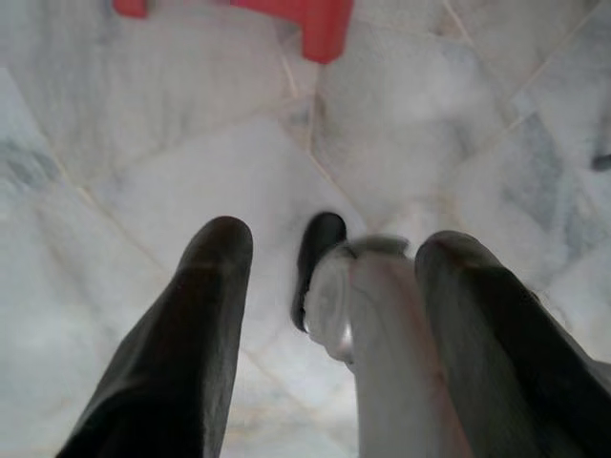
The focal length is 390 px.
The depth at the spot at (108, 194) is 59.6 centimetres.
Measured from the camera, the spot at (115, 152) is 59.1 centimetres away.
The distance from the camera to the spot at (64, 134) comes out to 58.2 centimetres.
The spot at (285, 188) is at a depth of 62.0 centimetres.
